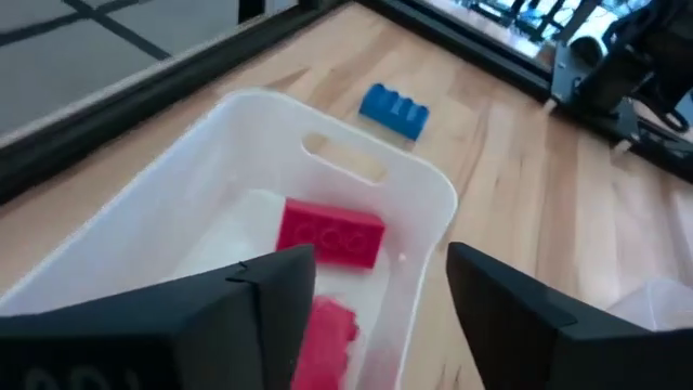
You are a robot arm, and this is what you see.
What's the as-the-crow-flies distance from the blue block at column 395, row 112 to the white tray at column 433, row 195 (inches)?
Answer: 6.3 inches
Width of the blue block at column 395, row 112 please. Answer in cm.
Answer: 3.7 centimeters
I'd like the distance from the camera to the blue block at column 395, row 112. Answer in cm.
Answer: 34.4 centimeters
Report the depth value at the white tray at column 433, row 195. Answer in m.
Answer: 0.206 meters
